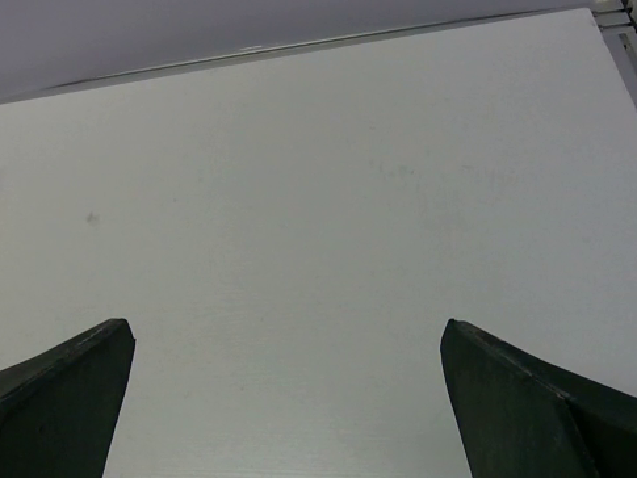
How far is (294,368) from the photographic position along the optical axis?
0.46m

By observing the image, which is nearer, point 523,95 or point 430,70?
point 523,95

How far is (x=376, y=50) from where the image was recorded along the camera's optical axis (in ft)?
2.29

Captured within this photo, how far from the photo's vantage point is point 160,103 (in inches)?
28.31

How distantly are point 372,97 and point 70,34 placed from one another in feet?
1.52

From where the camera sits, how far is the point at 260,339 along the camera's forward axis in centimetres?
47.9

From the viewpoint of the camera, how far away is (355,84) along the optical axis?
2.185ft

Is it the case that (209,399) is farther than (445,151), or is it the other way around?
(445,151)

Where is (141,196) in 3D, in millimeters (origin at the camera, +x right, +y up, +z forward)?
(-216, 52, 618)

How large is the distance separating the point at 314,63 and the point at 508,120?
0.876ft

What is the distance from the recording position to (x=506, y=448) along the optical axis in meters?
0.10

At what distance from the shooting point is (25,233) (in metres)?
0.62

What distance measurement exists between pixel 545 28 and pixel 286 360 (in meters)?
0.52

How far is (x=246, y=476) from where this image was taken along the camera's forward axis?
409mm

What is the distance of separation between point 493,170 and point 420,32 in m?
0.28

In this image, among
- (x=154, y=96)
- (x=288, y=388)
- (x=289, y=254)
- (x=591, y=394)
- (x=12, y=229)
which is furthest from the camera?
(x=154, y=96)

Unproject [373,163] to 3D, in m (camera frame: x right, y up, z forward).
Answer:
(0.060, 0.083, 0.583)

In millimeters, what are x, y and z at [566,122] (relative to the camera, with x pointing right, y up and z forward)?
(262, 123, 569)

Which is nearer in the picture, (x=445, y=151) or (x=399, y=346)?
(x=399, y=346)

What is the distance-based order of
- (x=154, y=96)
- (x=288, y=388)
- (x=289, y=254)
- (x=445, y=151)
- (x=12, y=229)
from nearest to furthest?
1. (x=288, y=388)
2. (x=289, y=254)
3. (x=445, y=151)
4. (x=12, y=229)
5. (x=154, y=96)

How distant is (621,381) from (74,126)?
719mm

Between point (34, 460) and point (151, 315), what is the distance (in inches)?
17.41

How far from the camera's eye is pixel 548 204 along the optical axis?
0.51 metres
